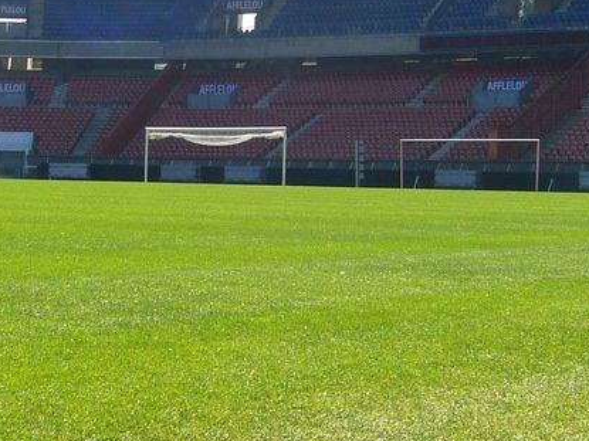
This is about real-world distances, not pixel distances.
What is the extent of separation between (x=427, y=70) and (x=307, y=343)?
4056 centimetres

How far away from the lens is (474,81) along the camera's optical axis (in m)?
42.3

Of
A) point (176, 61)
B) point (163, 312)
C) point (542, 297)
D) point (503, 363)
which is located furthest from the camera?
point (176, 61)

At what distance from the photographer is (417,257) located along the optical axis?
9.02m

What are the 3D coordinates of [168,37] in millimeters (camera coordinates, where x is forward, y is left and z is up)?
(47671, 5492, 7966)

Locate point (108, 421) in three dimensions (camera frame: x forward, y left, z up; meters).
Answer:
(3.09, 0.51, -0.55)

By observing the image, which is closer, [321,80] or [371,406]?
[371,406]

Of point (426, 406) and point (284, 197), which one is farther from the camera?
point (284, 197)

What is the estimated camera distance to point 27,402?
3.29m

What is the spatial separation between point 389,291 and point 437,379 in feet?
8.67

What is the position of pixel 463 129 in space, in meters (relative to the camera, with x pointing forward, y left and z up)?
(39.38, -5.87, 3.21)

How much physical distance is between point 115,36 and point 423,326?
44637 millimetres

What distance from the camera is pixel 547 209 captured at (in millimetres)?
19610

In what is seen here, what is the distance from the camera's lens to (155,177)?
40893mm

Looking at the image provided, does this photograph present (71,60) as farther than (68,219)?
Yes

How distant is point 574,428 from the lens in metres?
3.28

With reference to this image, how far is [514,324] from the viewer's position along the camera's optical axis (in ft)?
17.5

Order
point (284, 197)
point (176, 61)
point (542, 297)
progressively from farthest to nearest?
point (176, 61)
point (284, 197)
point (542, 297)

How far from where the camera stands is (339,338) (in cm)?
473

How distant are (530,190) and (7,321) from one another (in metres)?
30.0

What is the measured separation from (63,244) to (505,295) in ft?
14.2

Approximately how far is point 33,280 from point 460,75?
124 feet

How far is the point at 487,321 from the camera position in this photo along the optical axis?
541 centimetres
